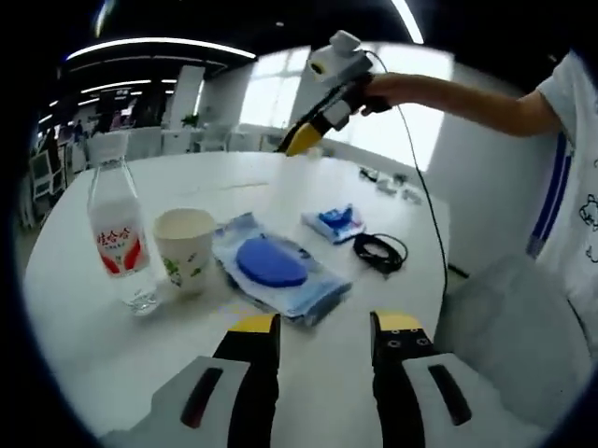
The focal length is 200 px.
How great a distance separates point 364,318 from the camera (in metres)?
0.22

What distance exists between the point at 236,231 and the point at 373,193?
698 millimetres

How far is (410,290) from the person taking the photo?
0.29 m

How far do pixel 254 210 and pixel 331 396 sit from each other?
375 millimetres

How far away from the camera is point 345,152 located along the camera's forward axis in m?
2.58

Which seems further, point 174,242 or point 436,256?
point 436,256

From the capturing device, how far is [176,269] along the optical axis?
0.516 ft

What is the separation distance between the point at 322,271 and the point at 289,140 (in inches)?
7.57

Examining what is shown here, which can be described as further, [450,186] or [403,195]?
[450,186]

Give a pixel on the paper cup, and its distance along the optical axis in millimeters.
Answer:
(183, 248), 150 millimeters

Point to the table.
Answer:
(92,346)

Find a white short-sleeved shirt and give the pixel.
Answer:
(572, 176)

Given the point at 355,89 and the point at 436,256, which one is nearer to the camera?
the point at 355,89

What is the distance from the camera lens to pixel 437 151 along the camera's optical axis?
1.89 meters

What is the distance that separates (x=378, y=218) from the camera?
0.57 meters

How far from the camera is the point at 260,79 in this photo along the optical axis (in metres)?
3.03

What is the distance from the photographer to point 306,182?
73.2 centimetres

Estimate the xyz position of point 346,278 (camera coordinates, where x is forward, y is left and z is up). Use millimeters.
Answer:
(286, -41, -72)

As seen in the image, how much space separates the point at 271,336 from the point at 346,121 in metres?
0.26

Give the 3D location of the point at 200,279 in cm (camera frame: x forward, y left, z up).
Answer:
(18.3, 12.8, -5.4)
